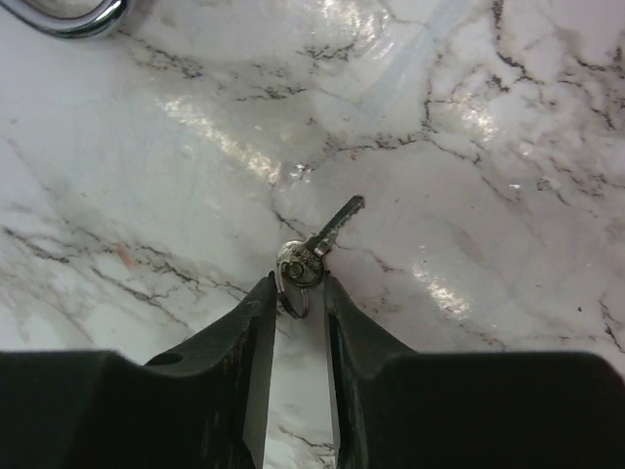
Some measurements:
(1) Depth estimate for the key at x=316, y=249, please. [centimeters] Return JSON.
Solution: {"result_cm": 15}
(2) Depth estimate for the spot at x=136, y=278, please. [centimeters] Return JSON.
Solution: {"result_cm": 16}
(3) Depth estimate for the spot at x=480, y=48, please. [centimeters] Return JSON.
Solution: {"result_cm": 12}
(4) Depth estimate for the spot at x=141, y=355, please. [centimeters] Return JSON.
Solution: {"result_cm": 18}
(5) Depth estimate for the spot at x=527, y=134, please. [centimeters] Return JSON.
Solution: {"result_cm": 12}
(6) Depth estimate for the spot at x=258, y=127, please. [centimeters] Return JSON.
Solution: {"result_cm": 13}
